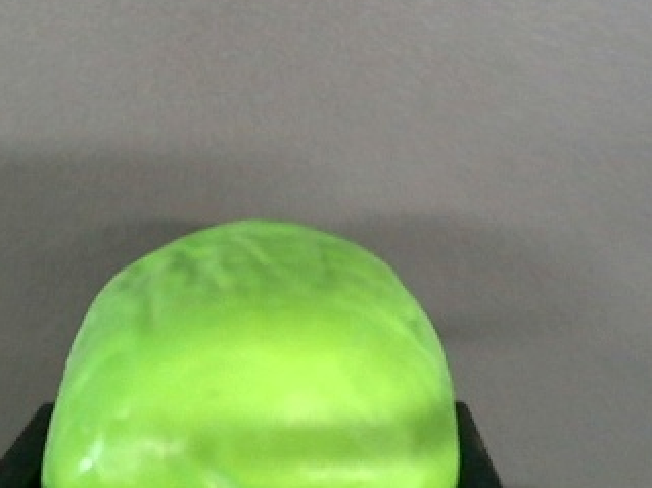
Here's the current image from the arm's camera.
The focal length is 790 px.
The camera is separated from the apple at (x=248, y=462) by 4 inches.
The camera is separated from point (x=295, y=213) by 8 inches.
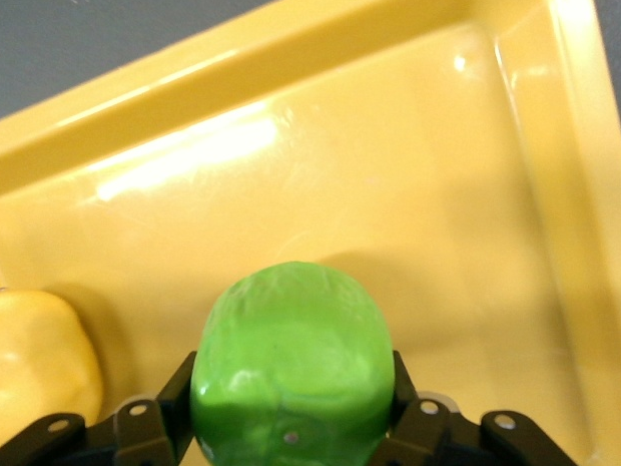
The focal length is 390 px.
The camera is separated from the apple at (x=292, y=370) by 4 inches.
The camera is separated from the tray floor at (x=390, y=194) by 7 inches.
